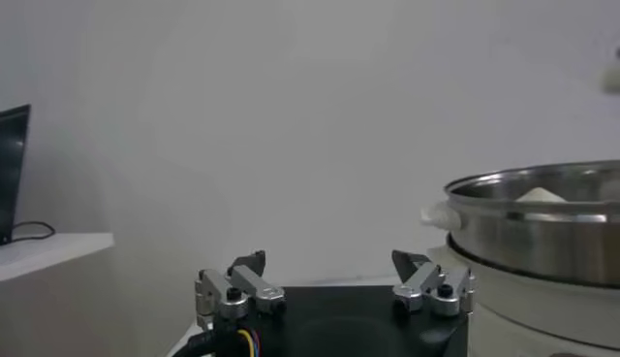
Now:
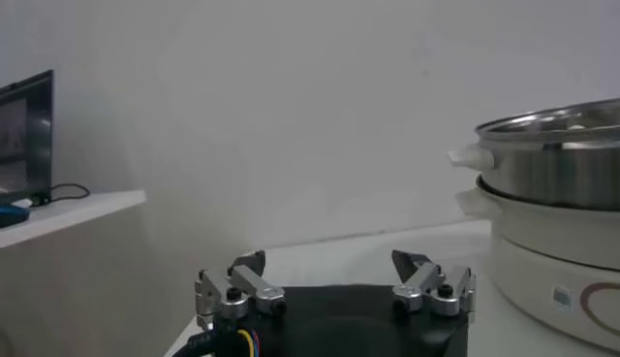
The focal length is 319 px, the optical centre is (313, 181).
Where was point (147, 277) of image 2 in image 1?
[110, 321]
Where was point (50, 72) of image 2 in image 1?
[28, 106]
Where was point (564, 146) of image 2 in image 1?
[524, 216]
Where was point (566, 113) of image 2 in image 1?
[529, 173]
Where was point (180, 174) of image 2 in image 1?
[154, 213]
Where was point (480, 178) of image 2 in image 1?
[450, 236]
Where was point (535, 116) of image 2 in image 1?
[501, 175]
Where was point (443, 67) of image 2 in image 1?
[417, 120]
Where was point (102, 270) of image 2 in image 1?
[61, 312]
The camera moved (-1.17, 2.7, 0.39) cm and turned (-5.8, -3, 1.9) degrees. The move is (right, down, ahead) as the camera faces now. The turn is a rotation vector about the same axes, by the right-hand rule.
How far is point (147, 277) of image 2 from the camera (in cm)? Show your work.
Match in image 1: (110, 321)
Lens distortion: small
With the camera's turn undone = (110, 321) rotated by (5.8, 3, -1.9) degrees = (144, 286)
Parallax in y = 286 − 277 = 9 px, too small to triangulate
Estimated depth ≈ 82.0 cm
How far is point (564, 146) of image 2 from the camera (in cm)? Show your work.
Match in image 1: (524, 216)
Lens distortion: small
With the camera's turn undone = (524, 216) rotated by (5.8, 3, -1.9) degrees = (548, 177)
Parallax in y = 177 − 146 = 31 px
Pixels from centre = 177 − 181 = -4 px
Depth = (focal length × move down − pixels from centre × move ahead) ÷ parallax = (319 × 2.7 − (-4) × 0.39) ÷ 31 = (861.3 − (-1.56)) ÷ 31 = 862.86 ÷ 31 = 27.8 cm
